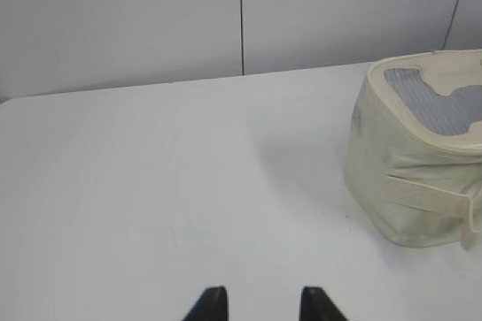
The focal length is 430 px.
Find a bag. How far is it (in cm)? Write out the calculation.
Position in the image: (412, 204)
Endpoints: (440, 51), (440, 244)
Span in pixels = 244 − 51 = 193 px
True span ≈ 20.1 cm
Depth = focal length × true span ÷ span in pixels = 430 × 20.1 ÷ 193 = 44.8 cm
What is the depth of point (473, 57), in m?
0.456
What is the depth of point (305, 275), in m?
0.432
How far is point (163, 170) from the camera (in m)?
0.551
